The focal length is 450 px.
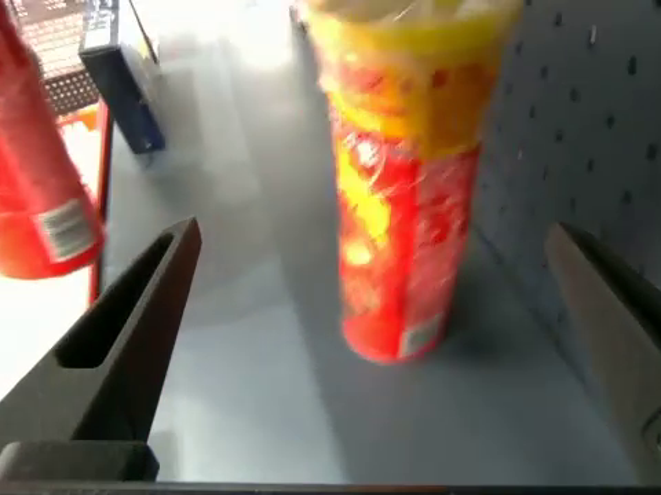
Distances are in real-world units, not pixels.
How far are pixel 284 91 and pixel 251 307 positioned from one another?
0.263 m

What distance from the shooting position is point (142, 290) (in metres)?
0.096

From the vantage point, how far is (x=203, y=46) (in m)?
0.566

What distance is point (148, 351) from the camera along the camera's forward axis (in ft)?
0.293

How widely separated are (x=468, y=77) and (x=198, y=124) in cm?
34.7

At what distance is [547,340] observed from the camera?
28.1cm

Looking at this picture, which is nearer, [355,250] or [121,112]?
[355,250]

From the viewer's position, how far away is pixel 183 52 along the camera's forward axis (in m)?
0.558

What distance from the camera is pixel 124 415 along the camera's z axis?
80mm

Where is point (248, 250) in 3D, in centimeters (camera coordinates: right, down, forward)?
(-6.2, 0.3, 34.2)

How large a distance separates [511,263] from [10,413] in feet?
1.064

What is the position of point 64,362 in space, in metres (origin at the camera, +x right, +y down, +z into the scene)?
(-0.046, 0.020, 0.078)

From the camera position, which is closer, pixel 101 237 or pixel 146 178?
pixel 101 237

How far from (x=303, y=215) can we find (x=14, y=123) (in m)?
0.192

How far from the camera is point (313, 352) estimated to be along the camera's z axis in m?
0.289

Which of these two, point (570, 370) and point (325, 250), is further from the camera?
point (325, 250)

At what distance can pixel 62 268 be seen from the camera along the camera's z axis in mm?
303

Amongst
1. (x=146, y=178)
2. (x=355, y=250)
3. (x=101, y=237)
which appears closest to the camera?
(x=355, y=250)

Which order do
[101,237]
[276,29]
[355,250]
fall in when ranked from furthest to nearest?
1. [276,29]
2. [101,237]
3. [355,250]

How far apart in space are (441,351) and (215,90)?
0.372 metres

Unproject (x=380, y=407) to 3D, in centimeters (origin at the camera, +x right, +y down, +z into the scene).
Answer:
(3.0, 9.5, 26.5)

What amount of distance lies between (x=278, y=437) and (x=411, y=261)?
0.421 feet

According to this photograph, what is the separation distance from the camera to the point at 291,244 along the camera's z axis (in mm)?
343
